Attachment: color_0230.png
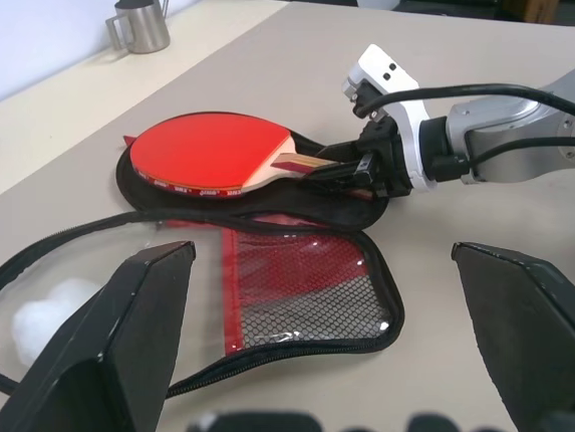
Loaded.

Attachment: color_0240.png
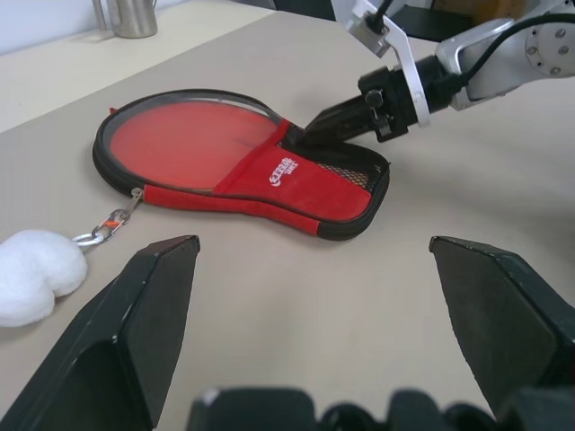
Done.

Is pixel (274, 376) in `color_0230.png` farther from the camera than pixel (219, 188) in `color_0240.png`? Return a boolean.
false
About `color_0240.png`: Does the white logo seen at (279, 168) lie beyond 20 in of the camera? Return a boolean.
false
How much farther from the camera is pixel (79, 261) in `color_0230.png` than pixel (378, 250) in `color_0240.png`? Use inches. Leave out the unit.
1.7
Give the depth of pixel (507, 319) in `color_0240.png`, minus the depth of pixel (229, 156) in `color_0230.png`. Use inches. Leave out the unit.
-12.1
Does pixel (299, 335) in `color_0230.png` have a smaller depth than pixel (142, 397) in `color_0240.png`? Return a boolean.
false
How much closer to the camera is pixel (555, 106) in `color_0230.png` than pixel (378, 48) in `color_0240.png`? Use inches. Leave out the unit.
2.7
